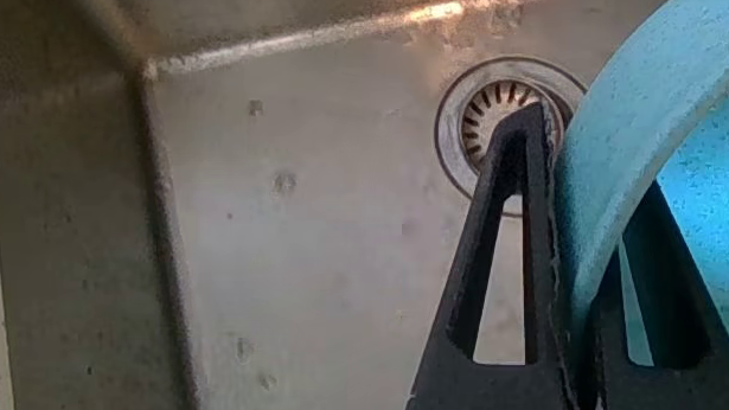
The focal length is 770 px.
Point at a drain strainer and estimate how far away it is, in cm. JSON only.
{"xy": [506, 84], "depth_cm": 49.8}
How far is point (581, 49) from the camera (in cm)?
50.9
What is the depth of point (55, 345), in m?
0.28
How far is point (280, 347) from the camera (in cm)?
43.9
